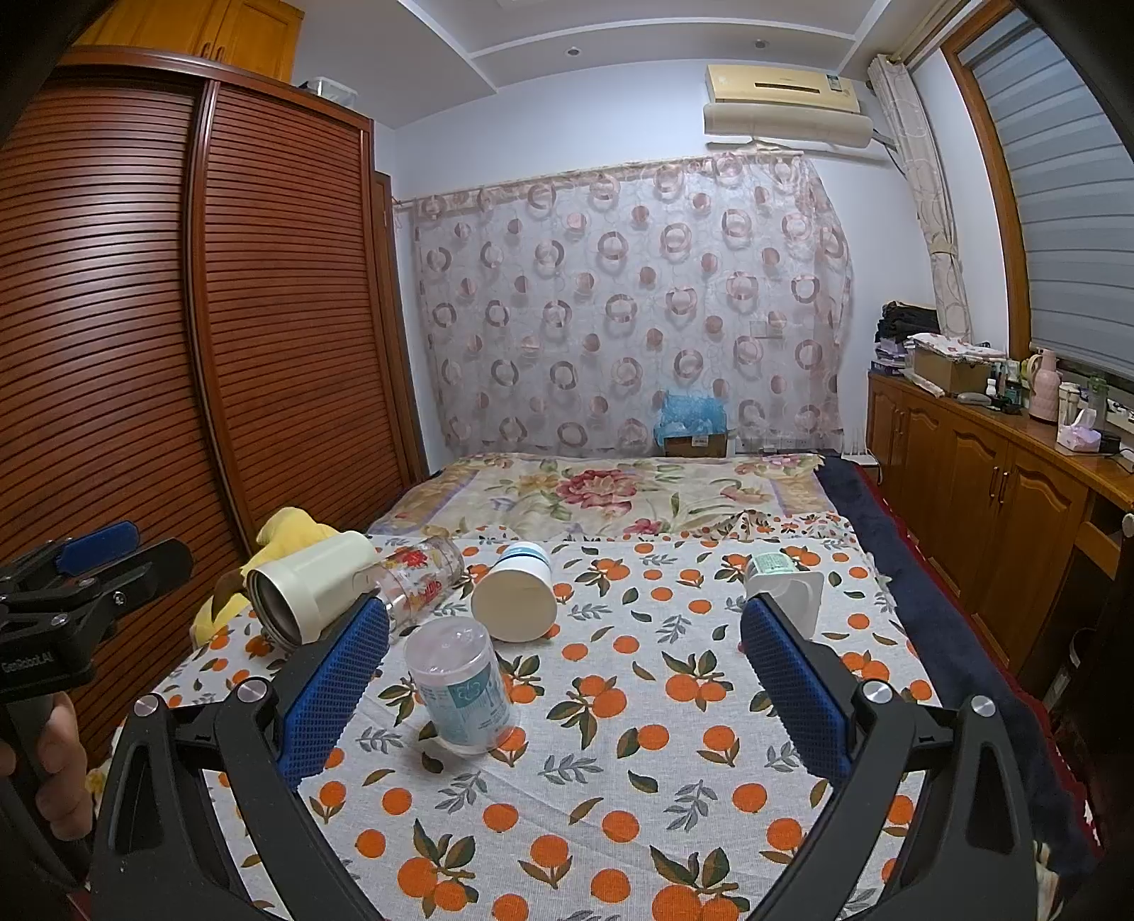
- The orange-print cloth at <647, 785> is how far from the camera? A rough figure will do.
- 21 cm
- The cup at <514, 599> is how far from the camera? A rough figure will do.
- 34 cm
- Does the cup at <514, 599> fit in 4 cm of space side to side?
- No
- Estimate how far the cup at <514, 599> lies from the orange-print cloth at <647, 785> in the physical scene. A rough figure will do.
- 18 cm
